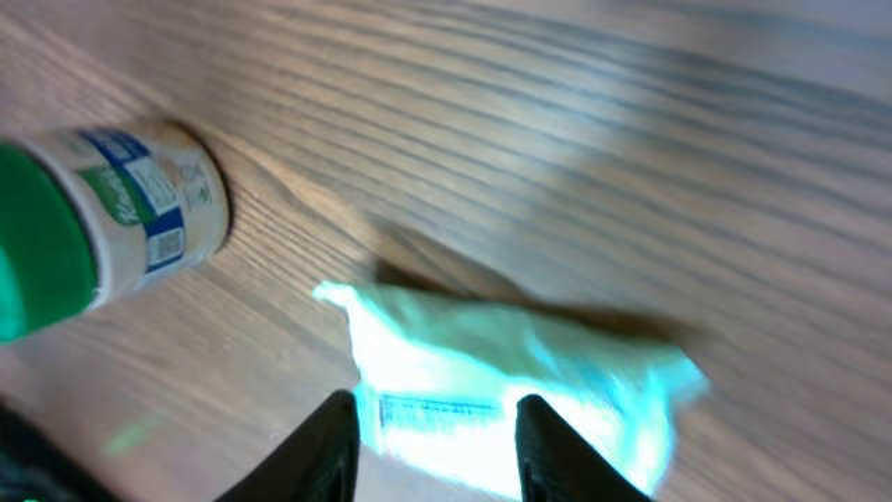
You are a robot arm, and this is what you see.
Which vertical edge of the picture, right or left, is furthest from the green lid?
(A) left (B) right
B

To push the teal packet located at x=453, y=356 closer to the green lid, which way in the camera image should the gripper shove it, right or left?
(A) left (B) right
A

